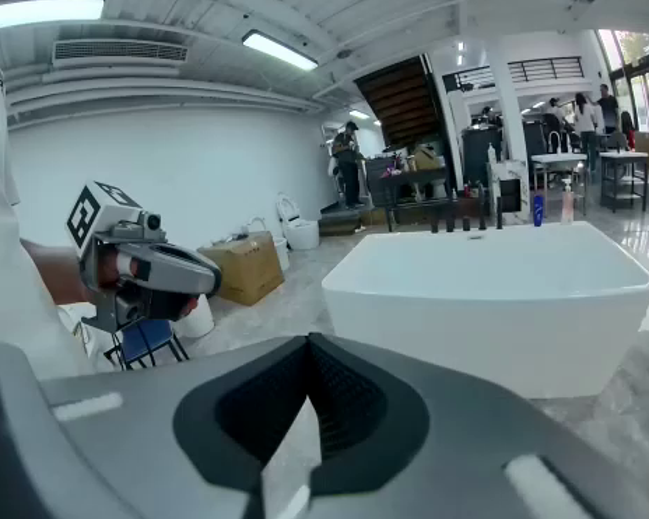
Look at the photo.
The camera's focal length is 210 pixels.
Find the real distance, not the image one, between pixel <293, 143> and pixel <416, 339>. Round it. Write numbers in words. Four hundred three centimetres.
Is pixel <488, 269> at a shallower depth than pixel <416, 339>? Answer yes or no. No.
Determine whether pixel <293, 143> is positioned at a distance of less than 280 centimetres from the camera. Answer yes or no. No.
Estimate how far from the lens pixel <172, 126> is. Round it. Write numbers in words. One hundred ninety-two centimetres.
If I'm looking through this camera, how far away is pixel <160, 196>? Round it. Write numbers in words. One hundred ninety-three centimetres.
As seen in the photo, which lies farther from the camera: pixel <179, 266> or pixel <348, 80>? Pixel <348, 80>.
